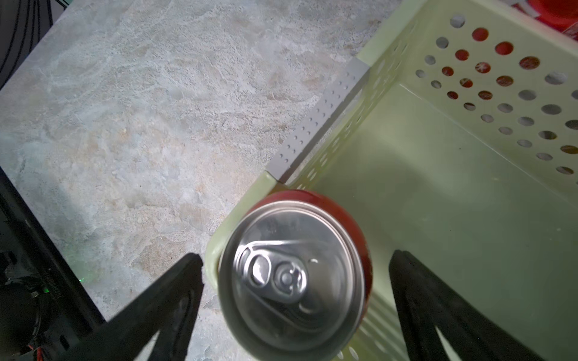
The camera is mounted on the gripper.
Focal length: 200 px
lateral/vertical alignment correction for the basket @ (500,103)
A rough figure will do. In the plane perpendicular to the gripper's axis, the tool must move to align with the basket @ (500,103) by 145 mm to the right and 68 mm up.
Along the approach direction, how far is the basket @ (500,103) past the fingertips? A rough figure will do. The axial distance from the jaws to the basket @ (500,103) is 89 mm.
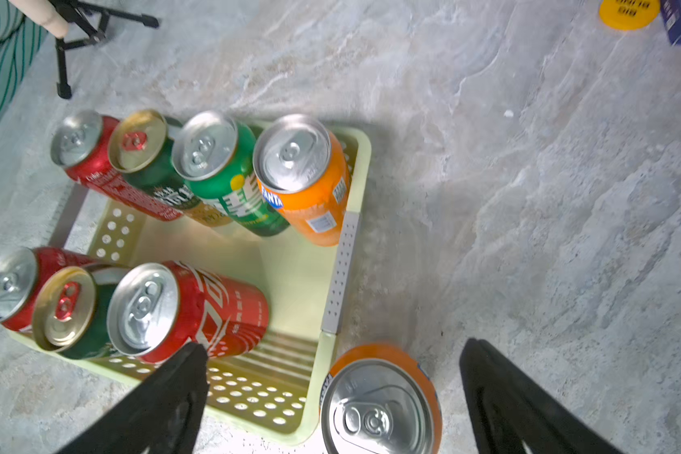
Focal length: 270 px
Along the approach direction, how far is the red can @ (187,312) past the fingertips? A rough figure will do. The axial distance from the jaws to the red can @ (187,312) is 80 mm.
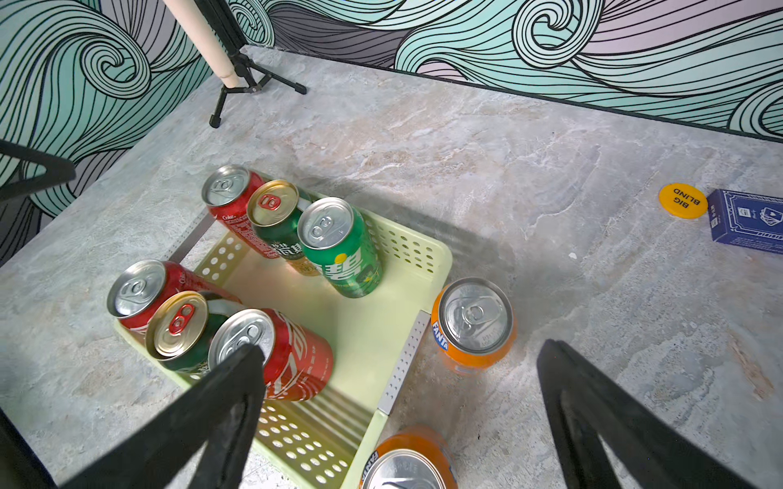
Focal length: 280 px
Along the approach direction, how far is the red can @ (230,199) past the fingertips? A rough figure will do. The axial distance from the jaws to the red can @ (230,199) is 227 mm.
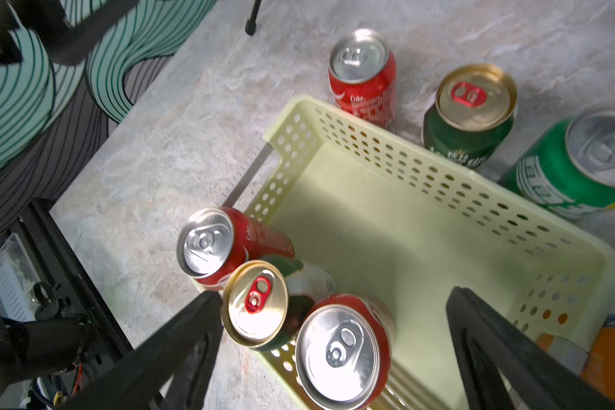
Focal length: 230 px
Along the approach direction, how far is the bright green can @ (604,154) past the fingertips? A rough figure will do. The axial distance from the jaws to the bright green can @ (604,154) is 82 mm.
